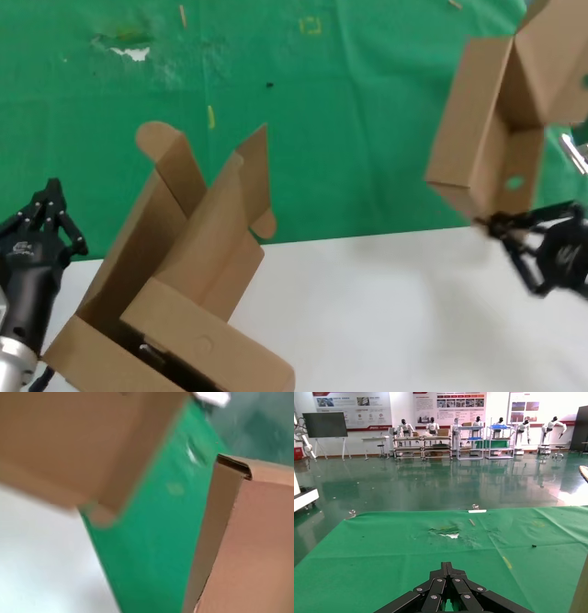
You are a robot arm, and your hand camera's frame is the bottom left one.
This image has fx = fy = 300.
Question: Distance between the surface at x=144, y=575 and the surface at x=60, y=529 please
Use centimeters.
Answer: About 14.5 cm.

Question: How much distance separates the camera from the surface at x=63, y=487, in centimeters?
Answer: About 48.6 cm.

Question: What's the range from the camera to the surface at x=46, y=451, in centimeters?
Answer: About 45.1 cm.

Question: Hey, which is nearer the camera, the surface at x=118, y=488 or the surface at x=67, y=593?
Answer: The surface at x=67, y=593.

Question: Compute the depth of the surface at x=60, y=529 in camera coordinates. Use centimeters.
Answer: About 44.1 cm.

